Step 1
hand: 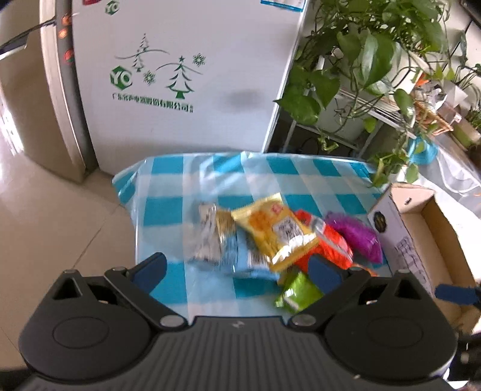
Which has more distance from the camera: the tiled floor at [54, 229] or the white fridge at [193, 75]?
The tiled floor
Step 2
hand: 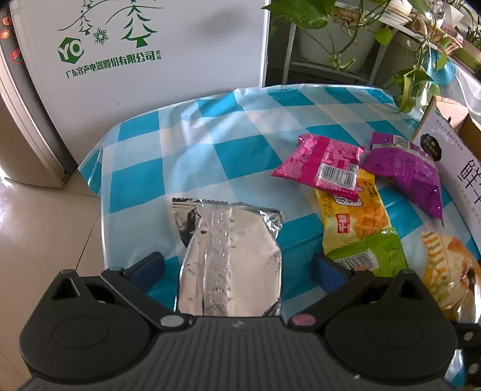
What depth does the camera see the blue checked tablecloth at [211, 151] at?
21.8 centimetres
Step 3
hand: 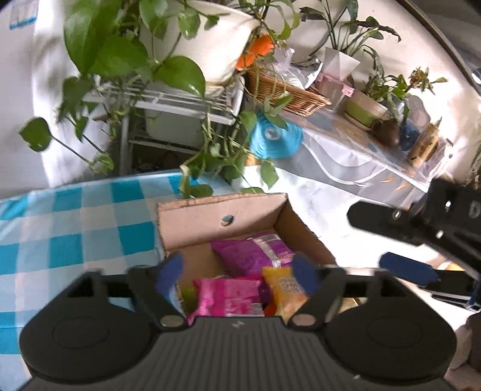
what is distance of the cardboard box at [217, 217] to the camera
27.7 centimetres
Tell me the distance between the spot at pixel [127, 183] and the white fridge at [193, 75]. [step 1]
23.5 centimetres
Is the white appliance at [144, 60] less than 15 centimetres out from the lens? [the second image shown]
No
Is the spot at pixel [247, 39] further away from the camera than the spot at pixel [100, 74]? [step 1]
No
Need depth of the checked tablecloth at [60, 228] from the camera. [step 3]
25.1 centimetres
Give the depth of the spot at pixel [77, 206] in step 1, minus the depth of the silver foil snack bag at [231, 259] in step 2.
47.2 centimetres
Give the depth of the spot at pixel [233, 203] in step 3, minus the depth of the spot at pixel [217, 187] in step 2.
8.9 centimetres
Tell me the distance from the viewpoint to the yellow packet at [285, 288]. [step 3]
18.8 centimetres
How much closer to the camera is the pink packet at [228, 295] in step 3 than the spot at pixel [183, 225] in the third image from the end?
10.7 centimetres
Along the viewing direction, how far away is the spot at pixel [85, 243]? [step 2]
45.3 centimetres
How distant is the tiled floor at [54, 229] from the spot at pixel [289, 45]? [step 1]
76.9 centimetres
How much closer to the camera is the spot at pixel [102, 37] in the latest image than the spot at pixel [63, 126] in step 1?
33.6 centimetres
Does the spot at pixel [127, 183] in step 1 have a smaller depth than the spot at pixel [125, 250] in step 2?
No
